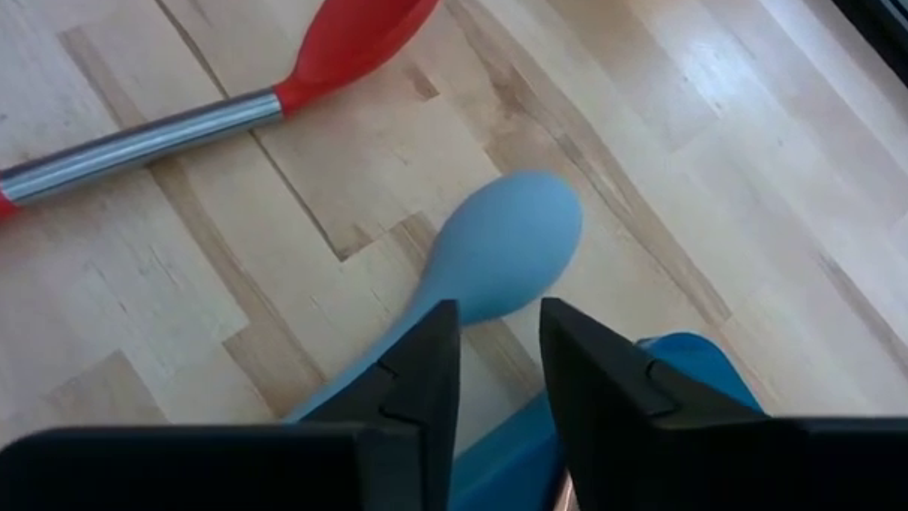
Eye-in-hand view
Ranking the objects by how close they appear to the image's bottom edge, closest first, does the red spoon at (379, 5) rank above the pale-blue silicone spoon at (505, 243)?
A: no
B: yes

A

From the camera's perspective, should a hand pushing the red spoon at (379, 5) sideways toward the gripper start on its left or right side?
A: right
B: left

B

